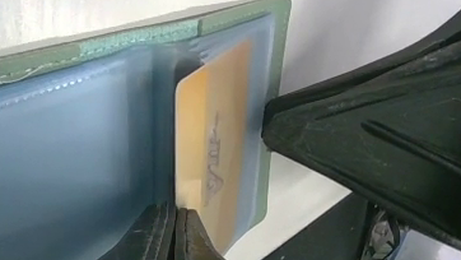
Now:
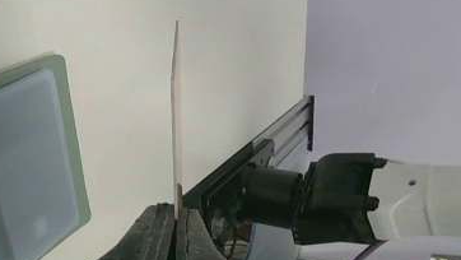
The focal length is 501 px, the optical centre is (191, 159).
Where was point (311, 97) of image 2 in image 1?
out of view
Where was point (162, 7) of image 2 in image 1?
out of view
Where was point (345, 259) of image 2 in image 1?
out of view
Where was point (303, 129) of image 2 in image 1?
out of view
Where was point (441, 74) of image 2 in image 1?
out of view
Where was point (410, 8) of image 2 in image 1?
out of view
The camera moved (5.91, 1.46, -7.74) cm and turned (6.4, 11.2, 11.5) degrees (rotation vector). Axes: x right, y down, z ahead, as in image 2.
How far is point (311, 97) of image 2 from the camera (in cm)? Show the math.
Match in image 1: out of view, so can't triangulate
Depth by eye ~ 79.2 cm
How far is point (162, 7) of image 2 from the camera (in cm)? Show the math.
Match in image 1: out of view, so can't triangulate
Depth by eye ~ 35.8 cm
